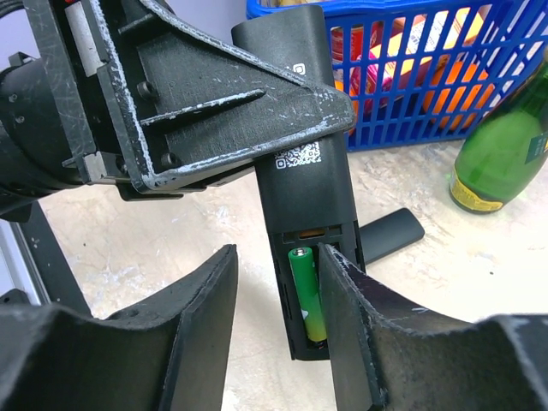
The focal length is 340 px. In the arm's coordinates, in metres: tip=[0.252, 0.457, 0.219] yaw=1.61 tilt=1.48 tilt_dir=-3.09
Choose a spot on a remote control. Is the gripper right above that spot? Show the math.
Remote control: at (304, 171)
Where the gripper would land: (277, 251)
Gap right in the picture ≈ 0.015 m
Gap up in the picture ≈ 0.020 m
Picture right, in the arm's axes = (cos(yaw), sin(yaw)) = (cos(1.61), sin(1.61)) = (-0.039, 0.999)
Picture up, in the arm's axes = (-sin(yaw), cos(yaw)) = (-0.999, -0.039)
Move = gap right × picture right + gap up × picture up = 0.015 × (-0.039, 0.999) + 0.020 × (-0.999, -0.039) = (-0.021, 0.014) m
New position = tip + move = (0.252, 0.457) + (-0.021, 0.014) = (0.231, 0.471) m
Length of the move = √((-0.021)² + 0.014²) = 0.025 m
Lined up (within 0.02 m)? 0.025 ≥ 0.02, so no
